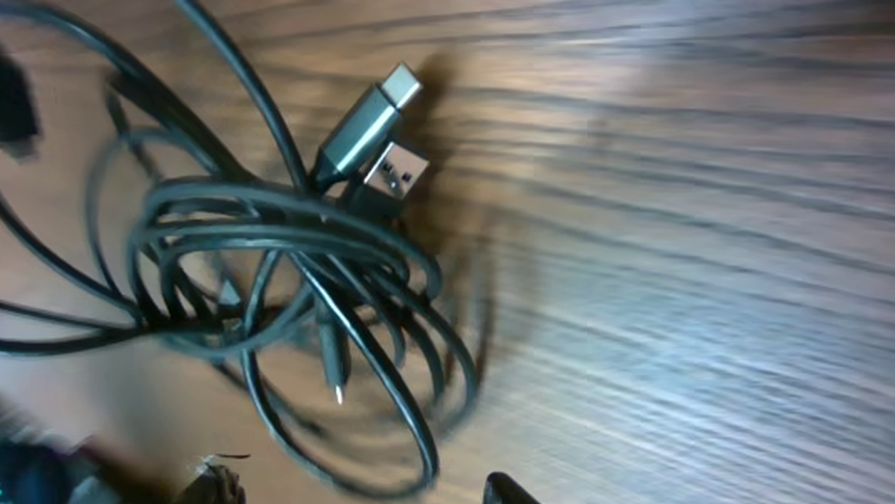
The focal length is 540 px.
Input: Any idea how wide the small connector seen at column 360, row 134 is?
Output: 1.2 centimeters
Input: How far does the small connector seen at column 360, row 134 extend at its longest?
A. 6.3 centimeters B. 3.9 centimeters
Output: B
